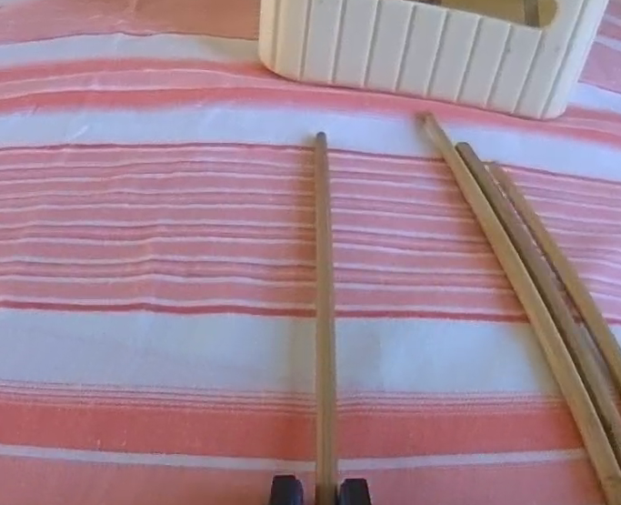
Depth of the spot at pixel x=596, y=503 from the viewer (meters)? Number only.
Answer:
0.120
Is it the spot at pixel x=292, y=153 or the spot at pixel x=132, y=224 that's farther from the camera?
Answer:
spot at pixel x=292, y=153
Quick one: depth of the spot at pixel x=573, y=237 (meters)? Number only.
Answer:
0.196
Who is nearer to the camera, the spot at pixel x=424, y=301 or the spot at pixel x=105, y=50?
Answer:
spot at pixel x=424, y=301
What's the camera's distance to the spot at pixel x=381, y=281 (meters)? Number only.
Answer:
0.168
